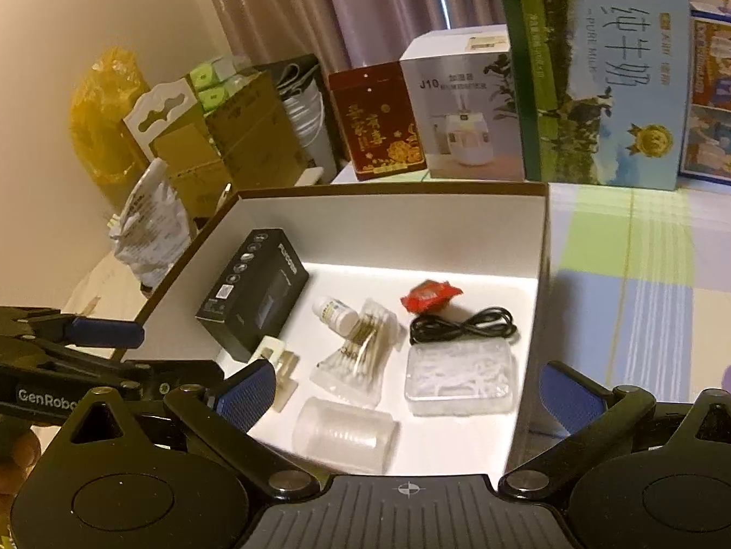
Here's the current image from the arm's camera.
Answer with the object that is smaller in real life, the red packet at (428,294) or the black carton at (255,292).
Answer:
red packet
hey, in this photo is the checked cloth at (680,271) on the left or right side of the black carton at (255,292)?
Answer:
right
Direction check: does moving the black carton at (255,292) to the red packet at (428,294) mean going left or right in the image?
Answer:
right
